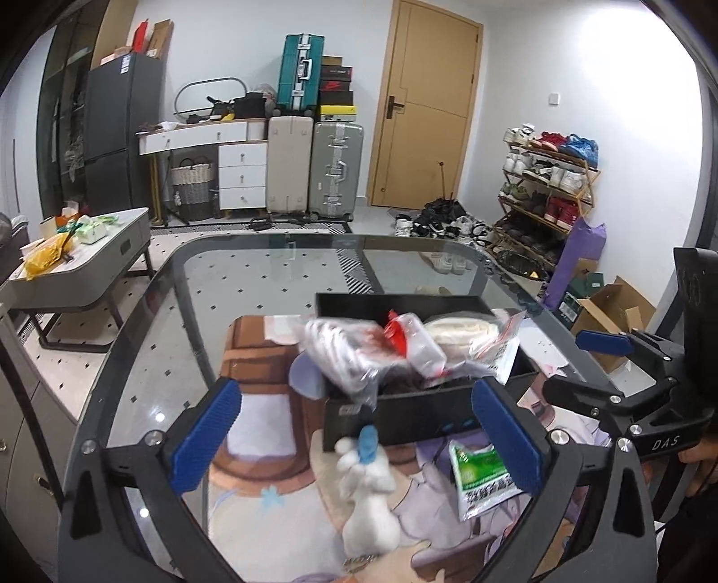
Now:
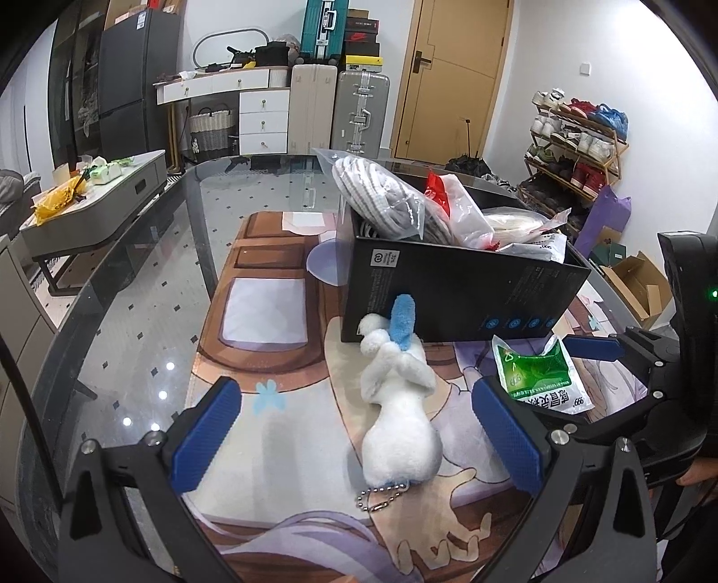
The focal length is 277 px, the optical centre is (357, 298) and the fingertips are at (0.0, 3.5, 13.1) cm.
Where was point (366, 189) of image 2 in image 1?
[331, 363]
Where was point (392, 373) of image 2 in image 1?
[361, 485]
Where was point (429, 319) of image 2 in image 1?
[392, 434]
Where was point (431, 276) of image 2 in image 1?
[388, 413]
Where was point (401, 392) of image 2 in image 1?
[368, 497]
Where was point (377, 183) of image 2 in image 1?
[340, 356]
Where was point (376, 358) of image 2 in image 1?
[348, 473]
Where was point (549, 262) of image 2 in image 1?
[495, 379]
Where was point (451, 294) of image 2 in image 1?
[407, 419]
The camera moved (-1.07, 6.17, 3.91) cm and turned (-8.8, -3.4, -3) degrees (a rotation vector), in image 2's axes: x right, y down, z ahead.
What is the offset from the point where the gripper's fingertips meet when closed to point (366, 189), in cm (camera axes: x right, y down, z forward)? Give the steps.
Match in image 1: (331, 363)
Lens distortion: small
Corrected for the turn = (331, 363) rotated by (8.8, 3.4, 3) degrees = (346, 318)
Shift in y = 318 − 189 = 129 px
Pixels from centre = 318 − 298 = 20 px
Depth = (focal length × move down − pixels from centre × move ahead) ÷ shift = (277 × 6.17 − 20 × 3.91) ÷ 129 = (1709.09 − 78.2) ÷ 129 = 1630.89 ÷ 129 = 12.6 cm
Right of the camera ≈ 0.4 cm
Down from the camera ≈ -5.2 cm
Offset = (right, down, depth) − fingertips = (0.4, -5.2, 12.6) − (0.0, 3.5, 13.1) = (0.4, -8.7, -0.5) cm
Between the fingers? no
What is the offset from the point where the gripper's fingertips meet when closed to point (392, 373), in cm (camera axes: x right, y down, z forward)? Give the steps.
Match in image 1: (361, 485)
Lens distortion: too large to triangulate
Depth by eye ≈ 12.8 cm
Right of the camera ≈ 1.7 cm
Down from the camera ≈ 3.6 cm
Offset = (right, down, depth) − fingertips = (1.7, 3.6, 12.8) − (0.0, 3.5, 13.1) = (1.7, 0.1, -0.3) cm
Between the fingers? yes
